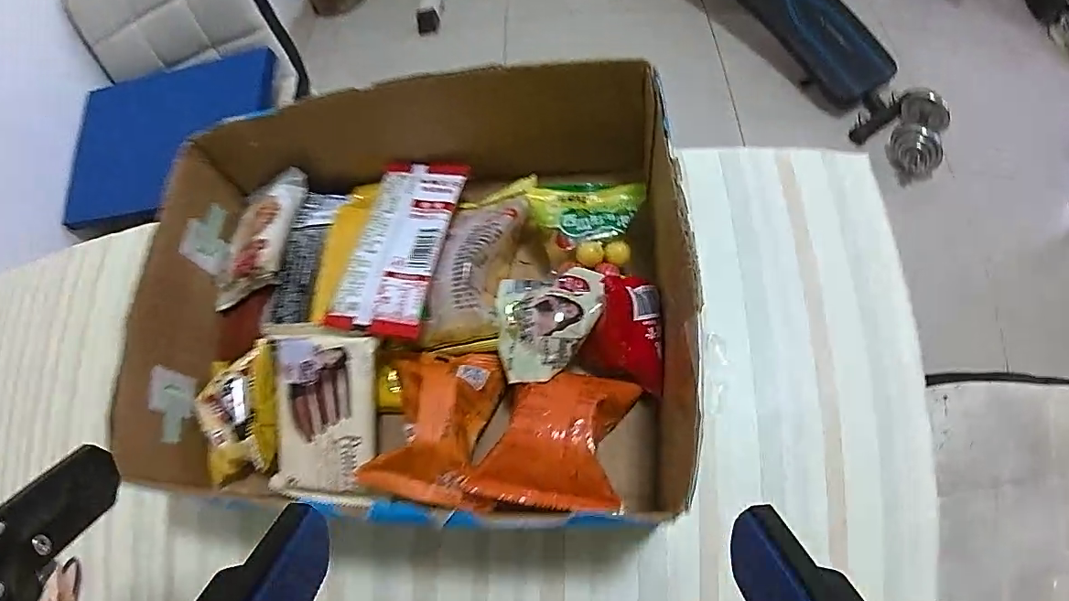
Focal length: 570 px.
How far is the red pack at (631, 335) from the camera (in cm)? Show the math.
True size ≈ 5.4 cm
Opposite edges: (620, 374), (648, 282)
Size in pixels = √((648 − 620)² + (374 − 282)²) = 96 px
Depth = focal length × true size ÷ size in pixels = 570 × 5.4 ÷ 96 = 32.1 cm
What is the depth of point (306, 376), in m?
0.317
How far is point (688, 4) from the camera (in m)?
1.380
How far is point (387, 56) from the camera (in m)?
1.499
